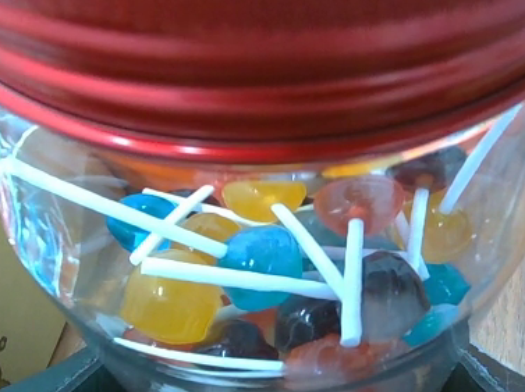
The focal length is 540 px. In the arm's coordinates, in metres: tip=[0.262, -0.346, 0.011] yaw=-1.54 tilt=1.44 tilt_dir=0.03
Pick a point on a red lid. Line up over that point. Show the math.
Red lid: pixel (197, 32)
Spot straight below the gripper: (293, 345)
Offset right in the picture ≈ 0.000 m
Offset up in the picture ≈ -0.026 m (measured parallel to the ground, though from here the point appears above the landing spot)
Picture right, in the arm's axes = (cos(yaw), sin(yaw)) = (cos(-1.54), sin(-1.54)) = (0.031, -1.000)
Picture up, in the arm's axes = (-sin(yaw), cos(yaw)) = (1.000, 0.031)
Move = offset right · picture right + offset up · picture up = 0.000 · (0.031, -1.000) + (-0.026) · (1.000, 0.031) = (-0.026, -0.001) m
Target = tip + move = (0.262, -0.346) + (-0.026, -0.001) = (0.236, -0.347) m
Length of the move = √((-0.026)² + (-0.001)²) = 0.026 m
Lined up before moving (within 0.02 m)? 0.026 ≥ 0.02, so no
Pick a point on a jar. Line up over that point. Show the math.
Jar: pixel (272, 185)
Spot straight below the gripper: (293, 345)
Offset right in the picture ≈ 0.004 m
Offset up in the picture ≈ -0.024 m (measured parallel to the ground, though from here the point appears above the landing spot)
Picture right, in the arm's axes = (cos(yaw), sin(yaw)) = (cos(-1.54), sin(-1.54)) = (0.031, -1.000)
Picture up, in the arm's axes = (-sin(yaw), cos(yaw)) = (1.000, 0.031)
Move = offset right · picture right + offset up · picture up = 0.004 · (0.031, -1.000) + (-0.024) · (1.000, 0.031) = (-0.024, -0.005) m
Target = tip + move = (0.262, -0.346) + (-0.024, -0.005) = (0.238, -0.351) m
Length of the move = √((-0.024)² + (-0.005)²) = 0.025 m
Lined up before moving (within 0.02 m)? 0.025 ≥ 0.02, so no
